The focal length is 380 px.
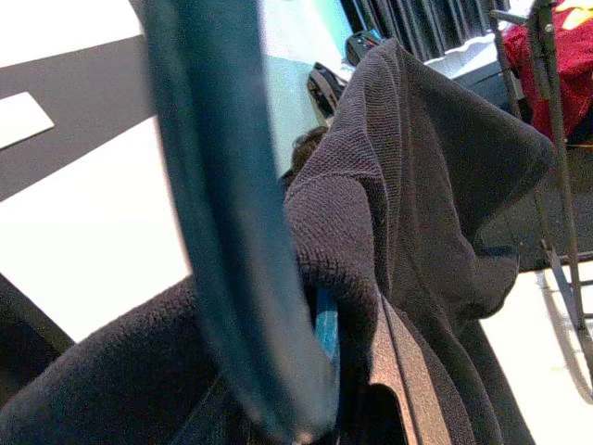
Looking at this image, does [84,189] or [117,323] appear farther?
[84,189]

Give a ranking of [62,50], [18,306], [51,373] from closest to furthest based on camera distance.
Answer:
[51,373], [18,306], [62,50]

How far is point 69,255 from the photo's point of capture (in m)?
0.767

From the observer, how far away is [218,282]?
0.064 meters

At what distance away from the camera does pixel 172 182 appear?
0.210 ft

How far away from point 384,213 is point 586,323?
111.0 cm

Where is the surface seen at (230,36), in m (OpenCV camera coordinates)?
(-0.011, -0.030, 0.062)

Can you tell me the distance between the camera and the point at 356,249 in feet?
0.243

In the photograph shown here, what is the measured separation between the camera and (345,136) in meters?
0.117

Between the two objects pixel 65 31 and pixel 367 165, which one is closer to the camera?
pixel 367 165

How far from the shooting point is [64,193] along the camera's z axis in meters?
0.783

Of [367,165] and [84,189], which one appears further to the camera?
[84,189]

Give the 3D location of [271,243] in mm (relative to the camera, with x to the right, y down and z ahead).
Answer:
(-5, 5, 67)

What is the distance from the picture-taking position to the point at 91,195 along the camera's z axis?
2.736ft

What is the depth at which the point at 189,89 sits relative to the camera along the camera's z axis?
62 mm

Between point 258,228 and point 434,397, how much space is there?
4.6cm

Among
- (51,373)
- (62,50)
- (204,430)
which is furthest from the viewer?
(62,50)

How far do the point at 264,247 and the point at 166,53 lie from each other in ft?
0.119

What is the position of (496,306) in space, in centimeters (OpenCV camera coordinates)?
(10.0, 4.6, 18.6)

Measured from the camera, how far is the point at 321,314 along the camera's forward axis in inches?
2.87

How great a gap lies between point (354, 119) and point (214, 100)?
0.072m

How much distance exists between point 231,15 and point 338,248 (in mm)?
45
